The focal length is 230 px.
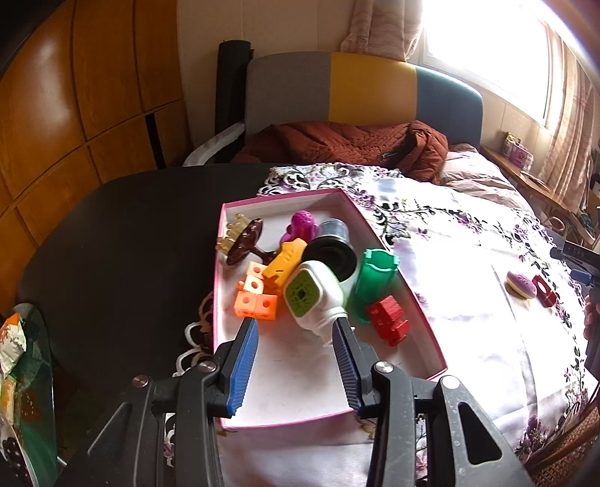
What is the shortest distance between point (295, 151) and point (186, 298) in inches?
23.30

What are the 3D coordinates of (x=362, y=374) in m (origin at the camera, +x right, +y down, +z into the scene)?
(0.024, 0.040, 0.074)

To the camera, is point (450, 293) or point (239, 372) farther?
point (450, 293)

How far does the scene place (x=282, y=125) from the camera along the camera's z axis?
2.562ft

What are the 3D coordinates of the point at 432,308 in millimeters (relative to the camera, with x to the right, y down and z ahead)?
(160, 54, 229)

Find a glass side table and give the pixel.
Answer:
(26, 393)

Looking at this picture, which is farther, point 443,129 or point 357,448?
point 443,129

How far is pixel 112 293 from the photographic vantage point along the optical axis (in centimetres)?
25.2

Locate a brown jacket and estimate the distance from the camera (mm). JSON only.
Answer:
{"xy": [349, 144], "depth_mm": 693}

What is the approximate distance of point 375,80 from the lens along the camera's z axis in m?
0.699

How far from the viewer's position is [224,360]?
82 mm

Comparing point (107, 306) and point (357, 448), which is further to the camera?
point (107, 306)

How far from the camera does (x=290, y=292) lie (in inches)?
8.42

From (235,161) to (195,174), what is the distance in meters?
0.317

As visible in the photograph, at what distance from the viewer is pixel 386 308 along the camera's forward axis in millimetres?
188

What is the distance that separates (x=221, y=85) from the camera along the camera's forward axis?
860 mm

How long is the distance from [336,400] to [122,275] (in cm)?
32.7

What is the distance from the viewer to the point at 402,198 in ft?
1.283

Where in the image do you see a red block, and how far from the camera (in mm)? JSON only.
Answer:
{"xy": [388, 324], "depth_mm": 189}

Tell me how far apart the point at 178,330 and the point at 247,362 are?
0.558 feet

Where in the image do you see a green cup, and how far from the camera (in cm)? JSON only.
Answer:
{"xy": [373, 277], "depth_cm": 20.3}

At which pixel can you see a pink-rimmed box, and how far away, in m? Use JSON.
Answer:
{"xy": [287, 381], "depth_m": 0.183}
